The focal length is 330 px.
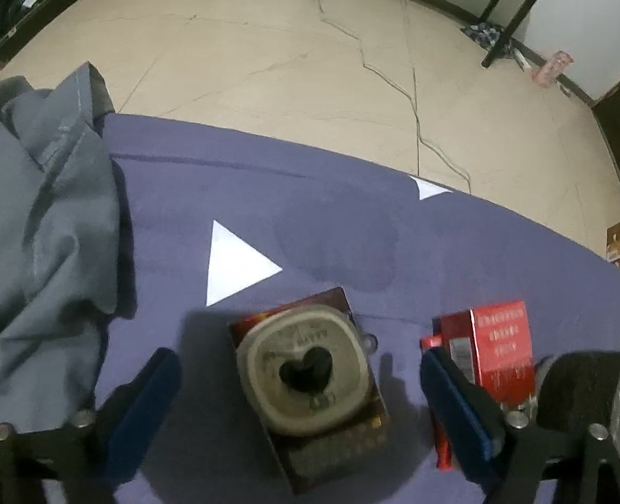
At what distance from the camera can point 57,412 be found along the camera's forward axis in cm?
9.9

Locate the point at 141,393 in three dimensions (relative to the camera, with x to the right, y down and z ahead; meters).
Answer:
(-0.048, 0.039, 0.077)

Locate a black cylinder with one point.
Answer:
(605, 391)

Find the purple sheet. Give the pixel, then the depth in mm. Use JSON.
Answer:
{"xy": [302, 210], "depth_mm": 168}

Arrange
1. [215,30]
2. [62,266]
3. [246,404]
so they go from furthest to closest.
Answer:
[215,30], [246,404], [62,266]

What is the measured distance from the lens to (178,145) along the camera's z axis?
16.4cm

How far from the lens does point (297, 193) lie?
0.560 ft

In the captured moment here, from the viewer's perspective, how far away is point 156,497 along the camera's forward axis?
4.47 inches

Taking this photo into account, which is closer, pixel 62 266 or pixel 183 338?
pixel 62 266

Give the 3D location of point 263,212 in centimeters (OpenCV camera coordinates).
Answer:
(-2.4, -2.0, 16.4)

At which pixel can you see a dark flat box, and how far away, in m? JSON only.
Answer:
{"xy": [334, 454], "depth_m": 0.114}

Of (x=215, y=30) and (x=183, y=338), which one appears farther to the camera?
(x=215, y=30)

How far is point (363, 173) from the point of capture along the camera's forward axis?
18.3 cm

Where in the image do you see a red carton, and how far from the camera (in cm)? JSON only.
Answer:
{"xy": [496, 343], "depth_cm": 13.5}

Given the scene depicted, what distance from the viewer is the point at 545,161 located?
949 mm

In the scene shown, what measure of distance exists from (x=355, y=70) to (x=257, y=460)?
972mm

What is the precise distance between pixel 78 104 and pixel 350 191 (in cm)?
16.1

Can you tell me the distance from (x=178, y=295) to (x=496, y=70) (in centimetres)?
151.1

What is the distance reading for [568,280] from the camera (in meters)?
0.201

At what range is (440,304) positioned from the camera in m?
0.169

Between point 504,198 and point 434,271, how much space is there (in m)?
0.833
